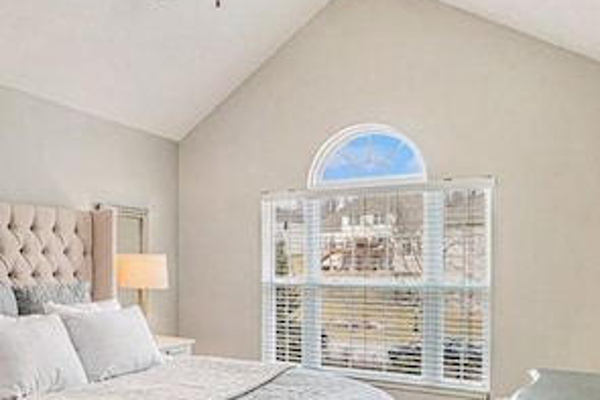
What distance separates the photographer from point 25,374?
2.41 metres

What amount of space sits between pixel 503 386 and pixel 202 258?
249cm

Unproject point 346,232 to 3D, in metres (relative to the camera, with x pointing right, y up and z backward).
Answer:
(0.32, -0.27, -4.85)

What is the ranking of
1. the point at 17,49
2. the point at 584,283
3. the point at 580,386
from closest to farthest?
1. the point at 580,386
2. the point at 17,49
3. the point at 584,283

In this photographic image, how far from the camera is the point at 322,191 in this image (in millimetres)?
4864

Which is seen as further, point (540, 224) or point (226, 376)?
point (540, 224)

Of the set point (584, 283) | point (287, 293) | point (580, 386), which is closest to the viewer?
point (580, 386)

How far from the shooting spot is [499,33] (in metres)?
4.54

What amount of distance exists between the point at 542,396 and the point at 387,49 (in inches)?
116

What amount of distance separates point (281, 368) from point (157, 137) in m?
2.74

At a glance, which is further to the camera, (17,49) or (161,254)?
(161,254)

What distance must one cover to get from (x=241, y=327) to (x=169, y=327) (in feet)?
2.15

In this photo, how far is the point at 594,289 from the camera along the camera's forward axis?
4.19 meters

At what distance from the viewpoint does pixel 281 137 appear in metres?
5.05

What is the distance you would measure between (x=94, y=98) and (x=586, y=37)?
3.07m

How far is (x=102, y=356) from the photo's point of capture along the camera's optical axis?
2922 millimetres

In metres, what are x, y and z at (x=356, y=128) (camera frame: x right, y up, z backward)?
(0.38, 0.51, -4.86)

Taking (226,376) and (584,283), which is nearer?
(226,376)

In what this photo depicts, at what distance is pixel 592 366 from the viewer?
164 inches

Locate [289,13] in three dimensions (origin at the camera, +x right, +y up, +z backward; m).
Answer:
(-0.13, 1.36, -4.76)

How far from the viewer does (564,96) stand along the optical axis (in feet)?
14.3

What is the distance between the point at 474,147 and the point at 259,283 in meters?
1.87

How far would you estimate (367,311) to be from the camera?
15.6 ft
